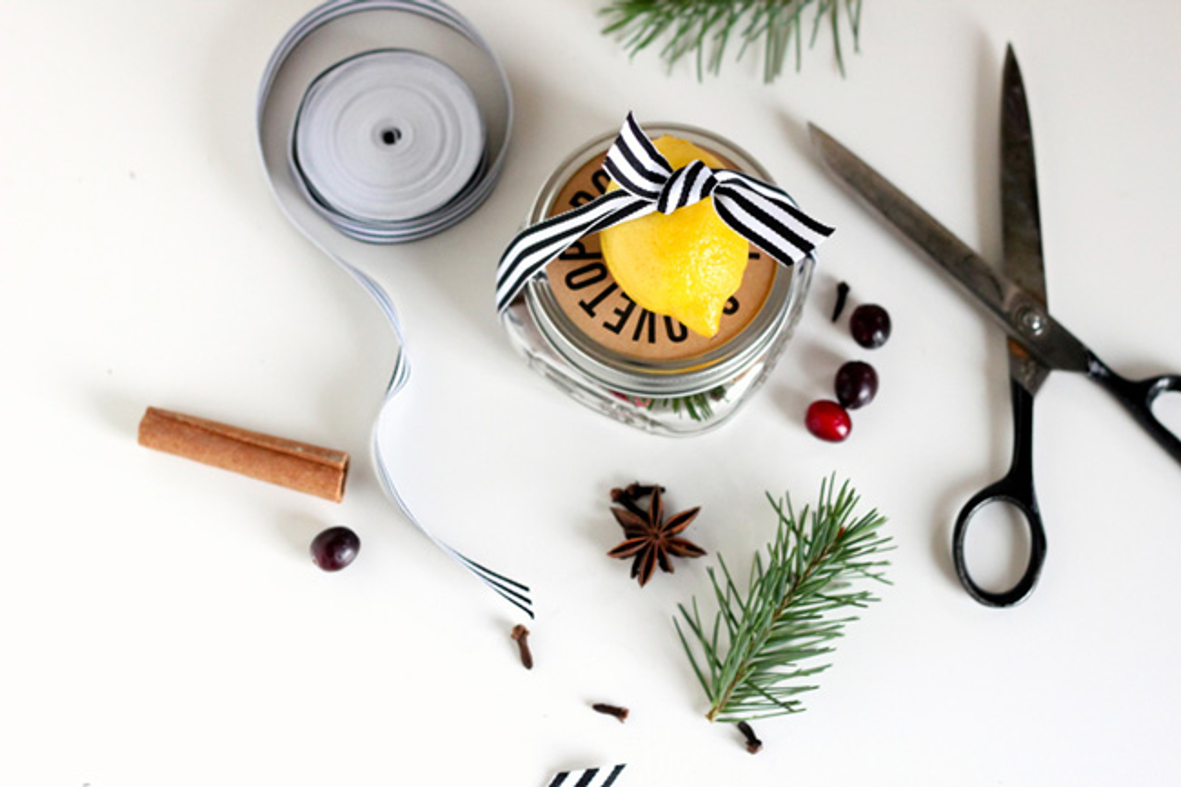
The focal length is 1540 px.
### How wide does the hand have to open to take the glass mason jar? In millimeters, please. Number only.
96

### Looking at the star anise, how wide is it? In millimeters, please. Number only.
33

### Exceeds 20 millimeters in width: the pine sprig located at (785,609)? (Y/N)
Y

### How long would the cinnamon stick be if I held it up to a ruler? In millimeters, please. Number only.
75

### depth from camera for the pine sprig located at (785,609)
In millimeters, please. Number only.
525

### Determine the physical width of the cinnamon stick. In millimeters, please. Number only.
15

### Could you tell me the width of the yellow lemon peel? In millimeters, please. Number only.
43

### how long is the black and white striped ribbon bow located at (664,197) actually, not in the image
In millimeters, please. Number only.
96

